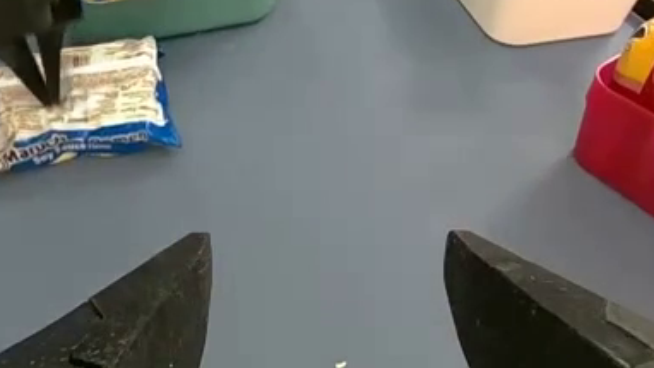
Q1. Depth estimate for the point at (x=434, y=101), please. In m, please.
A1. 0.430 m.

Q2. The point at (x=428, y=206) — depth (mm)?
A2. 363 mm.

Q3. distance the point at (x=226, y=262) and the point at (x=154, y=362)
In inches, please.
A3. 10.4 in.

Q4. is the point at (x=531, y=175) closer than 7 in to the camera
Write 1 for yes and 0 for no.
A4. 0

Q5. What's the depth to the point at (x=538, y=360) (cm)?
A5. 8.0 cm.

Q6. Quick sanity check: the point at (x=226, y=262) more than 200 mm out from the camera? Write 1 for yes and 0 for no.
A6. 1

